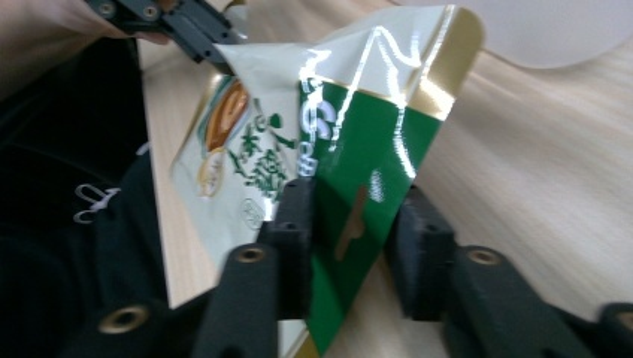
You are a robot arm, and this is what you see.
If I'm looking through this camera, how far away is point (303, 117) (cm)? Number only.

10.3

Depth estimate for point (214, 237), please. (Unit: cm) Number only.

18.0

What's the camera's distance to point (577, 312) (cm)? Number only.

8.8

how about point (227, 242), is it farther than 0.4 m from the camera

No

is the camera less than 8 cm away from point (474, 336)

Yes

